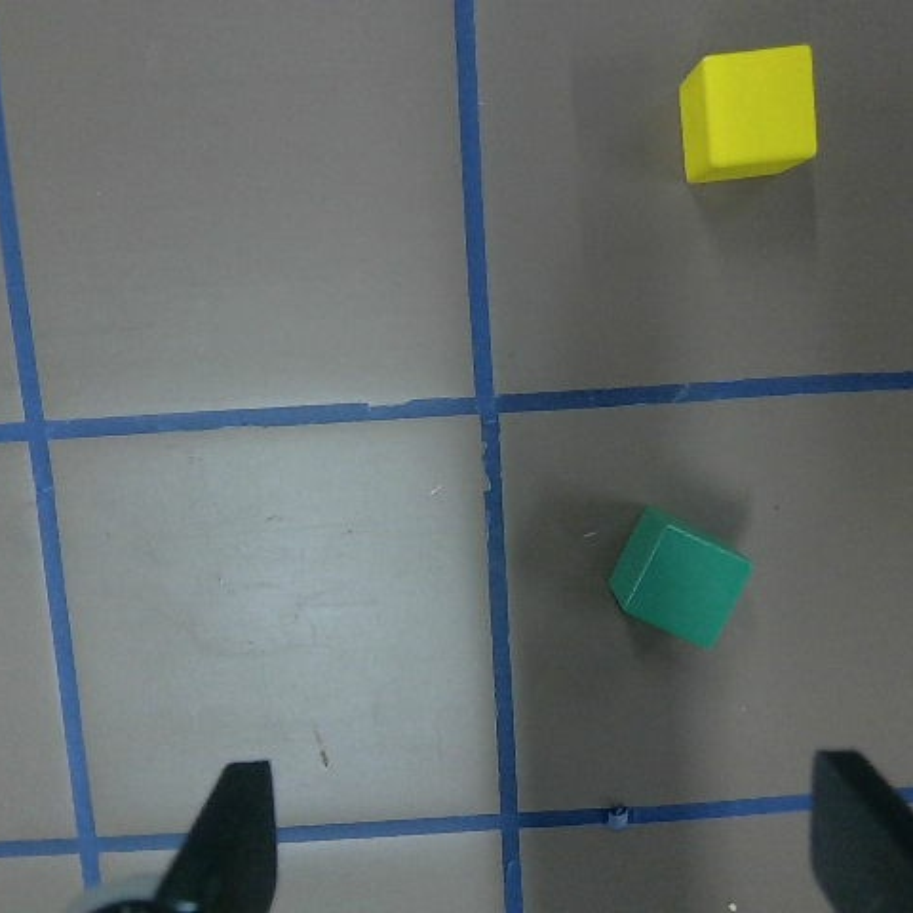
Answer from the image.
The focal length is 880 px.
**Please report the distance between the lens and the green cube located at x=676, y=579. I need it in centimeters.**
43.4 cm, roughly.

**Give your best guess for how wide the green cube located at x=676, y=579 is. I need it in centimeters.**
Around 6.2 cm across.

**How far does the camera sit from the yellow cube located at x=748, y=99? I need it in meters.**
Approximately 0.404 m.

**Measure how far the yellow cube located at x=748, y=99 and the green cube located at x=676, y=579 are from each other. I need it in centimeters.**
It's about 22.8 cm.

